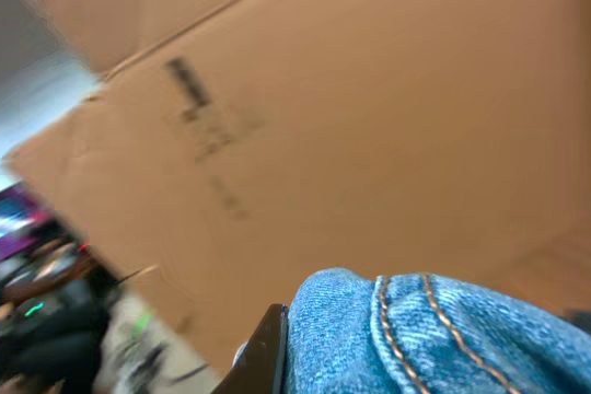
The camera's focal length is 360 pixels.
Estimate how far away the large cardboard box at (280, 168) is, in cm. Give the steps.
Real size ≈ 79.1 cm
Edges: (86, 235), (585, 64)
Apparent size = √((585 − 86)² + (235 − 64)²) = 527 px
Distance from the camera = focal length × real size ÷ apparent size = 360 × 79.1 ÷ 527 = 54.0 cm
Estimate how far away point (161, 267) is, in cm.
51.6
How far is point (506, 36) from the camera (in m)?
0.513
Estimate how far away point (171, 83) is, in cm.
43.3
